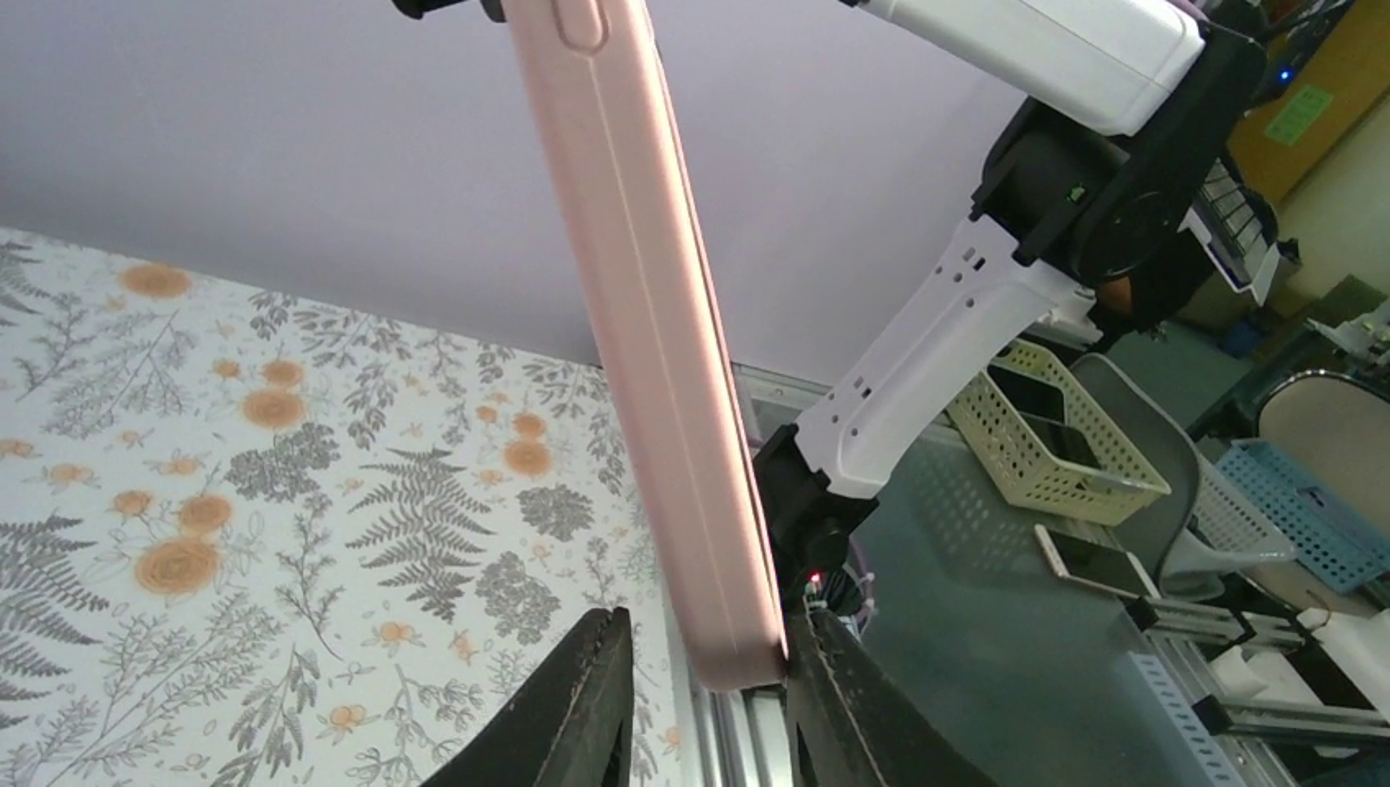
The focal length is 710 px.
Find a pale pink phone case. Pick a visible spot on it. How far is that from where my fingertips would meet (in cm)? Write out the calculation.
Where the fingertips would meet: at (711, 648), depth ~ 9.5 cm
Pale pink phone case: at (585, 45), depth ~ 7.2 cm
Ahead = object depth - fingertip depth = 7.2 - 9.5 = -2.3 cm
Right of the fingertips ~ -1.3 cm
Down from the fingertips ~ -7.0 cm
Straight-line distance = sqrt(ahead**2 + right**2 + down**2) = sqrt((-2.3)**2 + (-1.3)**2 + (-7.0)**2) = 7.5 cm
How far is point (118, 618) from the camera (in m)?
0.390
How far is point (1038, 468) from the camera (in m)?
0.800
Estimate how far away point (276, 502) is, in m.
0.480
